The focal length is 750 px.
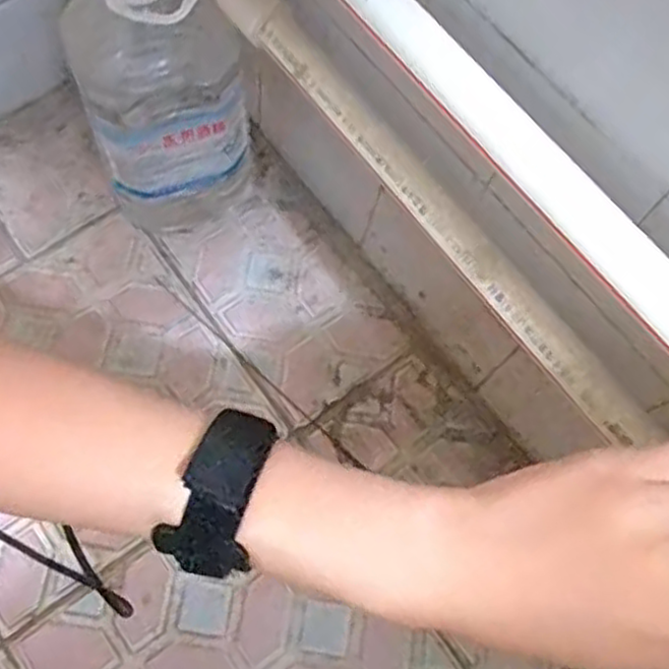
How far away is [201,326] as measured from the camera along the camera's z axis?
61.4 centimetres

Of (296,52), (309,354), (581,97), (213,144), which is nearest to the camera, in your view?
(581,97)

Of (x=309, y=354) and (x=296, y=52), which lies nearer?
(x=296, y=52)

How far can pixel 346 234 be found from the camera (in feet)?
2.07

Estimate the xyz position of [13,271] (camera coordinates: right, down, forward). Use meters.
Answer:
(-0.270, -0.053, 0.620)

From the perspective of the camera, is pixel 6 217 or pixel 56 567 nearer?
pixel 56 567

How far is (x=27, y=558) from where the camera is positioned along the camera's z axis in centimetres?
54.6

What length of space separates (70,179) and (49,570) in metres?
0.32

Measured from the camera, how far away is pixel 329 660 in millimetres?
540

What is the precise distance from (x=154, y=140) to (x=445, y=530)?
0.36 metres

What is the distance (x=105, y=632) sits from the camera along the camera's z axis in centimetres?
53.1

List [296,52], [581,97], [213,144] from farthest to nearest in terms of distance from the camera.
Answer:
[213,144]
[296,52]
[581,97]

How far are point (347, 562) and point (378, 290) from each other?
37.9cm

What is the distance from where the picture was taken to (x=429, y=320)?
585 millimetres

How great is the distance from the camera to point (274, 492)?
0.881 feet

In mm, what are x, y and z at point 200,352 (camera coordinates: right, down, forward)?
(-109, 14, 609)

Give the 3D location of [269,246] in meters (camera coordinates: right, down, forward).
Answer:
(-0.055, -0.075, 0.641)

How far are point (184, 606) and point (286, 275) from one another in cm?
26.9

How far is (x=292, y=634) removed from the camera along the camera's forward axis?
0.54m

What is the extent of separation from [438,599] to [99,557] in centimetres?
35.8

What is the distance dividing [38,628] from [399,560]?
0.37 metres

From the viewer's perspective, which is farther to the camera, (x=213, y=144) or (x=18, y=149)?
(x=18, y=149)

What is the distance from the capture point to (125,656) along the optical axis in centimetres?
52.7
